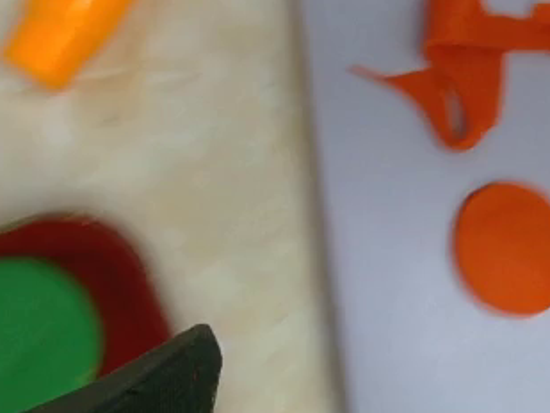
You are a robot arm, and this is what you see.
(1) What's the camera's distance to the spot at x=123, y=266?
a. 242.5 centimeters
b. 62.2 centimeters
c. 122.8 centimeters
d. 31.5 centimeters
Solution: d
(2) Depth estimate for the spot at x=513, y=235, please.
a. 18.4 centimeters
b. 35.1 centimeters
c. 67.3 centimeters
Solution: b
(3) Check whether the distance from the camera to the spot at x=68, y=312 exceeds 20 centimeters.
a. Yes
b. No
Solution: a
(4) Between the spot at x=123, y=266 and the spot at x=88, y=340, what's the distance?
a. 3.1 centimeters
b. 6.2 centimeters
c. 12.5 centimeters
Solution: a
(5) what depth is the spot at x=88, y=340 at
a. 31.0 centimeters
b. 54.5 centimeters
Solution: a
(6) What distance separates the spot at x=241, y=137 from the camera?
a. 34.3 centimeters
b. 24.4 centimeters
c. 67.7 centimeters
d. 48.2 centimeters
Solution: a
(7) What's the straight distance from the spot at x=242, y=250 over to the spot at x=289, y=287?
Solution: 2.5 centimeters
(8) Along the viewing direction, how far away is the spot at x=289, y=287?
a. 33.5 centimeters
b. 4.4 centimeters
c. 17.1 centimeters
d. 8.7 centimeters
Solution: a
